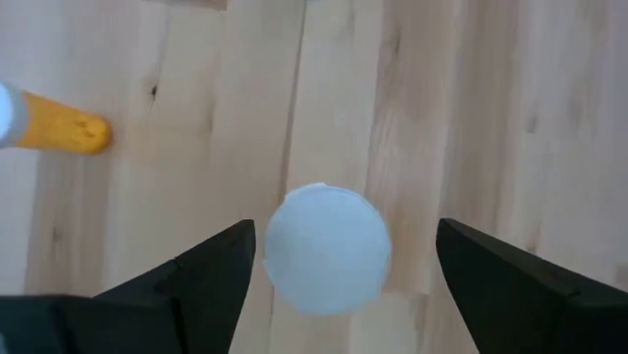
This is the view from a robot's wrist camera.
If a curtain were drawn across the photo starting from the right edge, would the orange bottle at [54, 130] be hidden before the centre is? Answer: no
From the camera's view, does putting your hand on the right side of the orange bottle at [54, 130] and pushing move the orange bottle at [54, 130] toward the white-capped medicine bottle at [327, 249]? Answer: no
